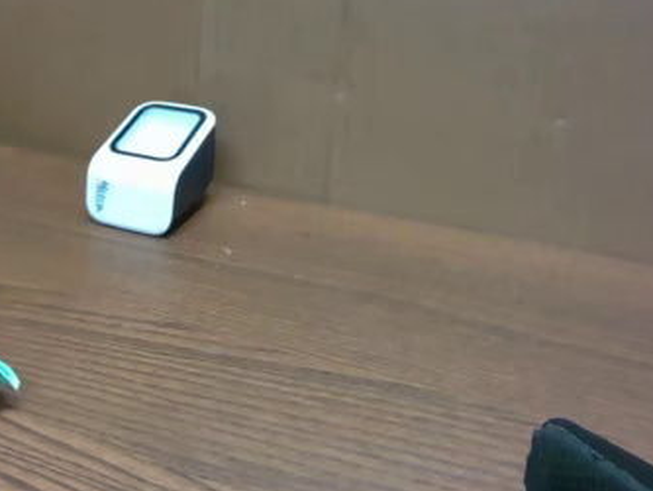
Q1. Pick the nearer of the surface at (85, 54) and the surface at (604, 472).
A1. The surface at (604, 472).

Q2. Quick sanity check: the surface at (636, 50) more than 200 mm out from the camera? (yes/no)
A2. Yes.

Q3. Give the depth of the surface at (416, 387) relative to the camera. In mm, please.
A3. About 412 mm.

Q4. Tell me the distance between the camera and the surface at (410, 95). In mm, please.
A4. About 592 mm.

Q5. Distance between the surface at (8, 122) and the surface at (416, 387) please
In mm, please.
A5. About 604 mm.

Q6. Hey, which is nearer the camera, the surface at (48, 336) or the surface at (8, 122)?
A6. The surface at (48, 336).

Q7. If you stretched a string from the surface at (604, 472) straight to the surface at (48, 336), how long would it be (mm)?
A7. About 392 mm.

